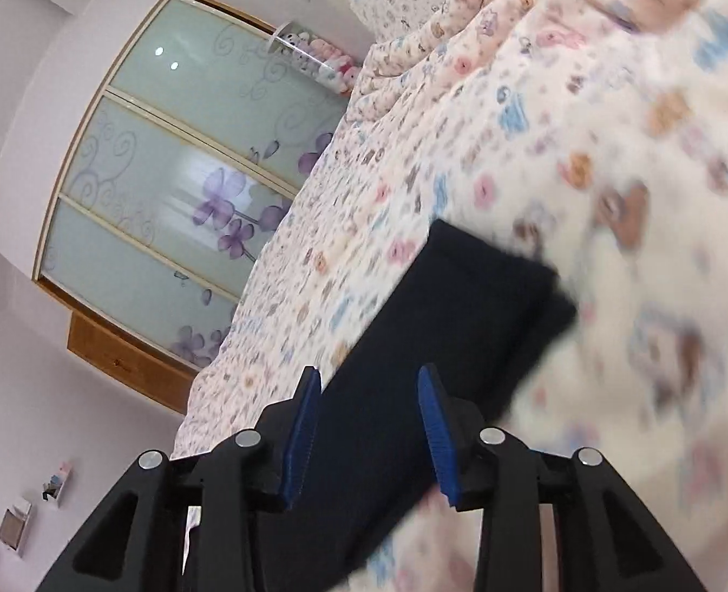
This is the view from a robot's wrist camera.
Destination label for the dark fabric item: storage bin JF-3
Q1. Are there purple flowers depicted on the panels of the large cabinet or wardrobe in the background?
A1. Yes, purple flowers are depicted on the panels.

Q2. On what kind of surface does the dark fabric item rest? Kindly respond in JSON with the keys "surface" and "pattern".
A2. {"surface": "bedding", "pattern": "small multicoloured printed figures on a pale background"}

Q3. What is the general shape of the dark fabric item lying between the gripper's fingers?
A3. A long, narrow strip

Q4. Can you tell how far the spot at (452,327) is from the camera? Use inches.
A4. 8.1 inches

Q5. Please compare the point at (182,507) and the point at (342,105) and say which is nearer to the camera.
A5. the point at (182,507)

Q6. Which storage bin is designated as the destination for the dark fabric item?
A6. The designated destination is storage bin JF-3.

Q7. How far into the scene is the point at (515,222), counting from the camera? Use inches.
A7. 7.8 inches

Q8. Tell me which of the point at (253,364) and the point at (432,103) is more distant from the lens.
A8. the point at (253,364)

